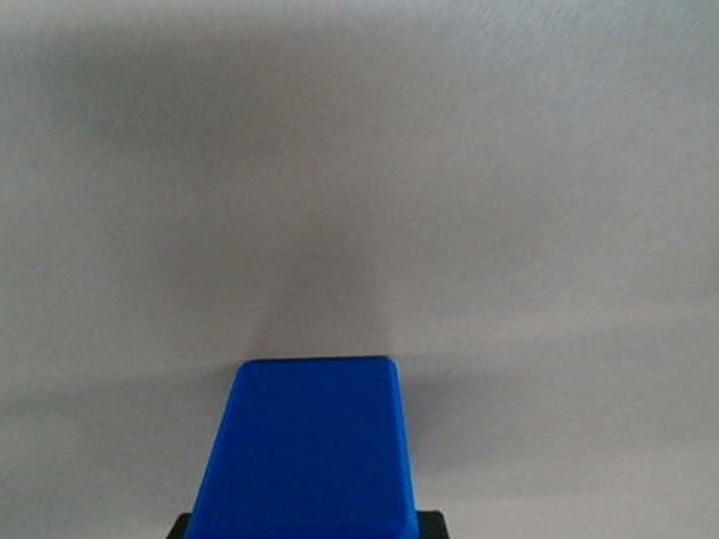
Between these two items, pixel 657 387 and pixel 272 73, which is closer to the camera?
pixel 272 73

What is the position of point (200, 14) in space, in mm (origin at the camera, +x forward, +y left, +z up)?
(160, 38, 60)

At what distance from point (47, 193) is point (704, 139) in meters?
0.169

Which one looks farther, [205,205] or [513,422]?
[513,422]

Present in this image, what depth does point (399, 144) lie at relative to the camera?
17.1cm

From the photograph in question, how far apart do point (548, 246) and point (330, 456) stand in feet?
0.266

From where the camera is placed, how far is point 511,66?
16.5cm

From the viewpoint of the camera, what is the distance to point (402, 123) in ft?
0.554

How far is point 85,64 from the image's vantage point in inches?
6.42

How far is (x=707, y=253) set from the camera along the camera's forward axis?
7.15 inches

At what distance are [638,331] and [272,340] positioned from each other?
104 mm

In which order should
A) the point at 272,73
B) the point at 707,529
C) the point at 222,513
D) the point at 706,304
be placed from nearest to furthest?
the point at 222,513, the point at 272,73, the point at 706,304, the point at 707,529

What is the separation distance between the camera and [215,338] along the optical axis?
0.188 m

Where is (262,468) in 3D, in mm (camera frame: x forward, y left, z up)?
(147, 22, -44)

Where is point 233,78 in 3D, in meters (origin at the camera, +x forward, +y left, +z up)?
(0.165, 0.031, 0.046)

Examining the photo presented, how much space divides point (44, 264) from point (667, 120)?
16.7cm

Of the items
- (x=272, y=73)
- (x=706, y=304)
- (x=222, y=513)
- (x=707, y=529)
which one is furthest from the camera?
(x=707, y=529)

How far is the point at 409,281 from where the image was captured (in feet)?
0.600

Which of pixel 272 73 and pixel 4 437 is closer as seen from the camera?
pixel 272 73

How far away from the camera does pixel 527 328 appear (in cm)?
18.8

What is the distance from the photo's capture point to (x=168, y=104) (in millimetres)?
166

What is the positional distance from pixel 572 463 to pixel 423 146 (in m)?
0.109

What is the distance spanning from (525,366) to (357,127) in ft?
0.273
